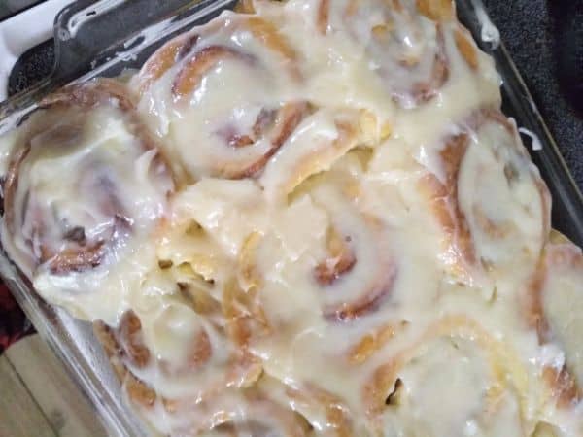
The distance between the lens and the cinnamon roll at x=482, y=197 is sixty-nine centimetres.
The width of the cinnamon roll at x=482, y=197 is eight centimetres.
